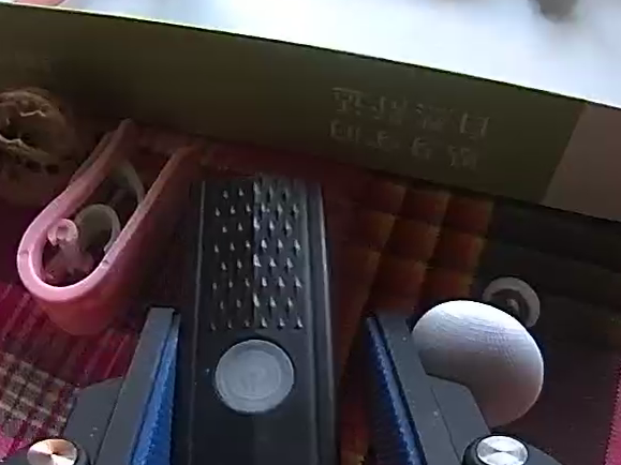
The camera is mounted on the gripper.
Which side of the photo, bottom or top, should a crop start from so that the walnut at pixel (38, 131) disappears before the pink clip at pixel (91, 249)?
Top
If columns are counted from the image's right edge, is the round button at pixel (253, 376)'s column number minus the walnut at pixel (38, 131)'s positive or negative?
Negative
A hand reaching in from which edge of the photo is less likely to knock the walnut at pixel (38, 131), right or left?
Right
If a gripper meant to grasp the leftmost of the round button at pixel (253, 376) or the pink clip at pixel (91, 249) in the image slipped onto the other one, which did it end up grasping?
The round button
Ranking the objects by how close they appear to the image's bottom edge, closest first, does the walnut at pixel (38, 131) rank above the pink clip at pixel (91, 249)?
No
